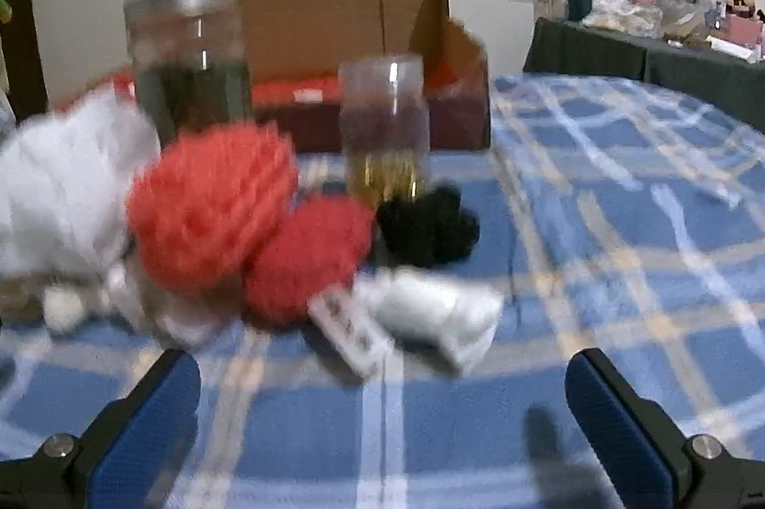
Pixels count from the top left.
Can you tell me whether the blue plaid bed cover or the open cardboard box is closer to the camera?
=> the blue plaid bed cover
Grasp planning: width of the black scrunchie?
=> 0.041 m
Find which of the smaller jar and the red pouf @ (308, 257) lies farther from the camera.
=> the smaller jar
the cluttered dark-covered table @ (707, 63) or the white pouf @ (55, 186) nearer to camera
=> the white pouf
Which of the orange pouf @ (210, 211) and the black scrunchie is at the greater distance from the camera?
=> the black scrunchie
